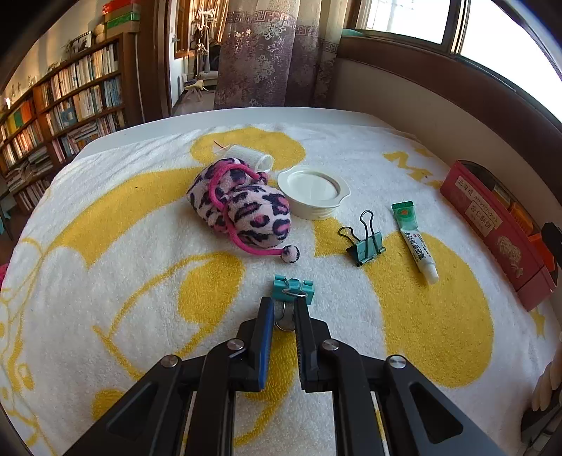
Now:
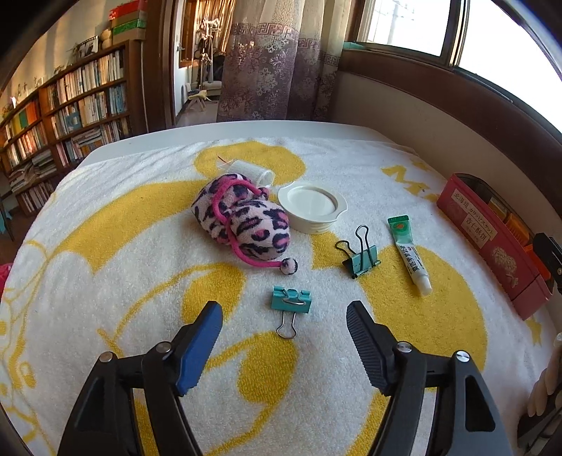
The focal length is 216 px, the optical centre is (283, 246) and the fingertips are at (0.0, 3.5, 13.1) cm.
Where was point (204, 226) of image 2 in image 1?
[200, 213]
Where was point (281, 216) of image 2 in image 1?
[281, 201]
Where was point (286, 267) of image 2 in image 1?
[287, 255]
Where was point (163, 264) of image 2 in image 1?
[158, 255]
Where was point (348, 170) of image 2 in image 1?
[349, 155]
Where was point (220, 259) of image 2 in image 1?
[217, 248]
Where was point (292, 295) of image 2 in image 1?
[294, 285]
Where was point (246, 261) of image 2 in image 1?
[245, 249]
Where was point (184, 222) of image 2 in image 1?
[180, 210]
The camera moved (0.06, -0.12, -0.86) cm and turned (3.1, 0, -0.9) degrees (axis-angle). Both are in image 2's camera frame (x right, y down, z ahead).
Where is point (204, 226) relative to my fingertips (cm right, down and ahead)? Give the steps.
Same point in image 1: (200, 213)
Lens distortion: small
Corrected for the turn = (200, 213) rotated by (-3.1, 0, 0.9) degrees = (201, 224)
Parallax in x = 201 - 204 = -3 px, too small to triangulate
Depth ≈ 16.2 cm
Right of the camera ≈ -6.3 cm
Down from the camera ≈ -1.6 cm
Offset = (right, down, depth) - fingertips = (-6.3, -1.6, 16.2) - (0.0, 3.5, 13.1) = (-6.3, -5.1, 3.1) cm
Is that point where the fingertips would close? no
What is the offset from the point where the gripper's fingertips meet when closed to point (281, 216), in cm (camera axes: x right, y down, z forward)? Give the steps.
Same point in image 1: (281, 201)
Lens distortion: small
Corrected for the turn = (281, 201) rotated by (-3.1, 0, 0.9) degrees = (282, 213)
Parallax in y = 213 - 216 = -3 px, too small to triangulate
Depth ≈ 15.5 cm
Right of the camera = (x - centre x) × depth / focal length = (281 - 283) × 15.5 / 216 = -0.1 cm
Down from the camera = (y - centre y) × depth / focal length = (216 - 246) × 15.5 / 216 = -2.2 cm
Offset = (right, down, depth) - fingertips = (-0.1, -2.2, 15.5) - (0.0, 3.5, 13.1) = (-0.1, -5.7, 2.4) cm
Is that point where the fingertips would close? no
